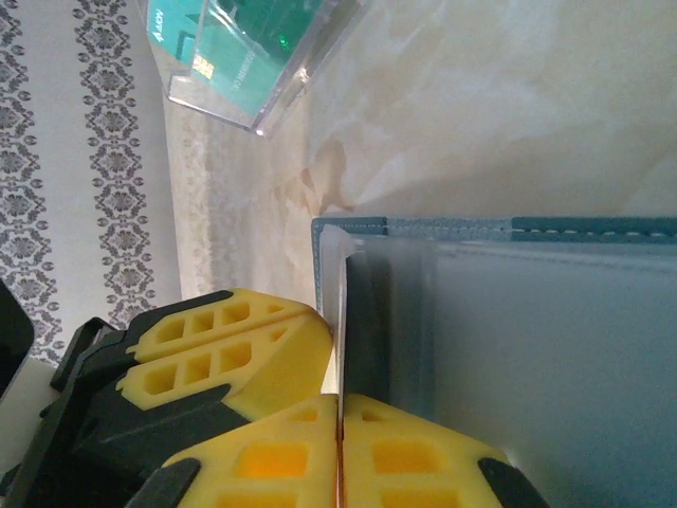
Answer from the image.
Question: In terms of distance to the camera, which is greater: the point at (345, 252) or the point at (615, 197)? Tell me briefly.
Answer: the point at (345, 252)

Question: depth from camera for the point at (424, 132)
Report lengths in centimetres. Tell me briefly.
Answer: Depth: 10.5 centimetres.

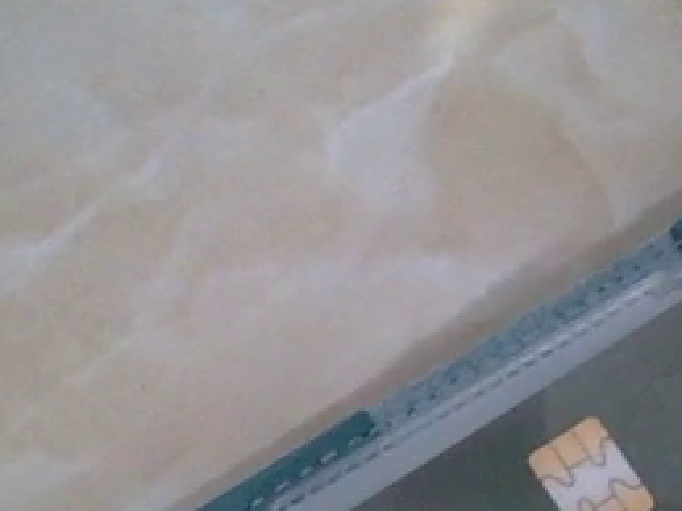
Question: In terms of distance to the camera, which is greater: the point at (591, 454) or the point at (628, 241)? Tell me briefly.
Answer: the point at (628, 241)

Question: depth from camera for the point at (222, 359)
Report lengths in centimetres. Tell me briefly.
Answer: Depth: 11.1 centimetres.

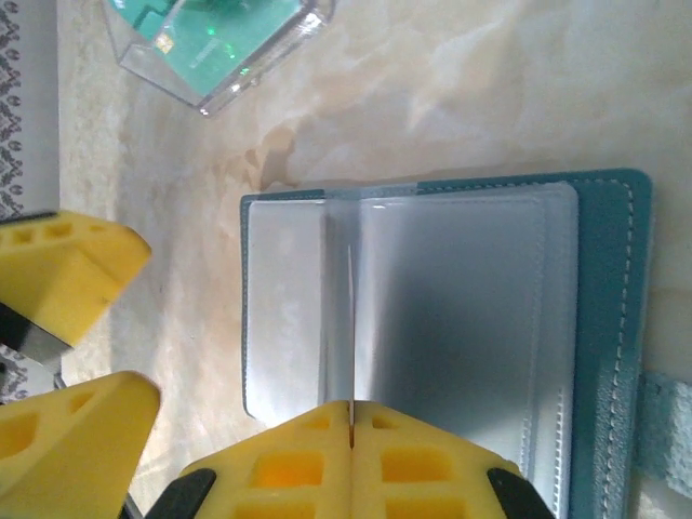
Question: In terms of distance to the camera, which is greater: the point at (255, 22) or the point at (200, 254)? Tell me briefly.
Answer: the point at (200, 254)

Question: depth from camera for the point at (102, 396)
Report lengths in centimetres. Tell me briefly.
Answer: Depth: 10.3 centimetres.

